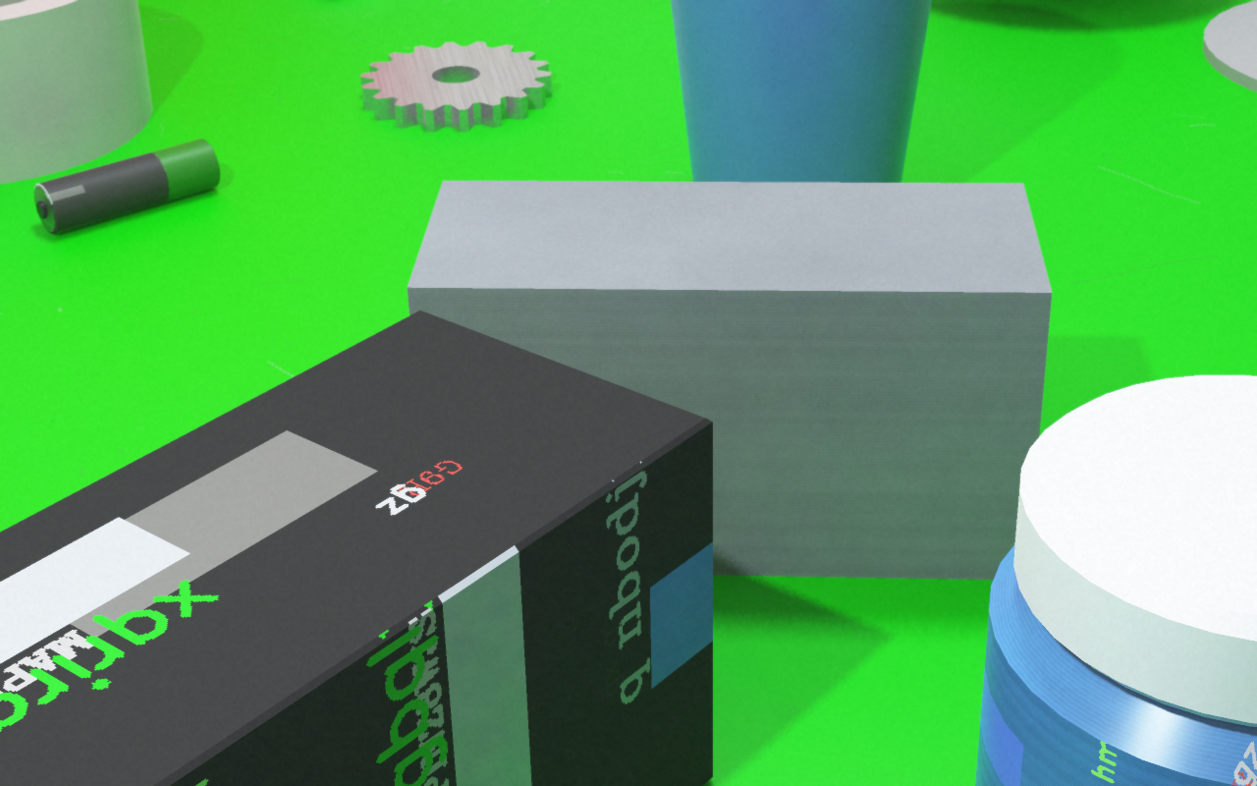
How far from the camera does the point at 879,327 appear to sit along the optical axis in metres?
0.393

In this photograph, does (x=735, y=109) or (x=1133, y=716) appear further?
(x=735, y=109)

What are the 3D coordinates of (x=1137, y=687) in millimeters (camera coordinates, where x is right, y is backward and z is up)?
(58, -237, -33)

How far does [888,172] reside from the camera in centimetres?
54.4

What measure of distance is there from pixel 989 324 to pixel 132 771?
195 millimetres

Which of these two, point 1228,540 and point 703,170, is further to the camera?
point 703,170

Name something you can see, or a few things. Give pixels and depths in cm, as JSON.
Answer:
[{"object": "block", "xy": [787, 345], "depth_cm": 39.6}, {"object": "gear", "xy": [456, 86], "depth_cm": 64.4}]

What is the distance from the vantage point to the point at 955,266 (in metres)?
0.398

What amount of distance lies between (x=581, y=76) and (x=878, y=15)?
176mm

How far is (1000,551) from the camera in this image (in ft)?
1.366

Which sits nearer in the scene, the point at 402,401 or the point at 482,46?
the point at 402,401

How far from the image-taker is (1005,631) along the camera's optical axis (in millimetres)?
258

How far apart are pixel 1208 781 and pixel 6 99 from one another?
0.450 meters

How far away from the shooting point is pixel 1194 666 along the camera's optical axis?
0.760 feet

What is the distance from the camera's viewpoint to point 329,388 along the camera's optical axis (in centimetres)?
34.2

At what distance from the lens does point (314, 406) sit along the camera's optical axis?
0.337 metres

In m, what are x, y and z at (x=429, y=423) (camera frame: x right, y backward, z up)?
(-0.032, -0.332, -0.005)

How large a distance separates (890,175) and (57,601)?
307 millimetres
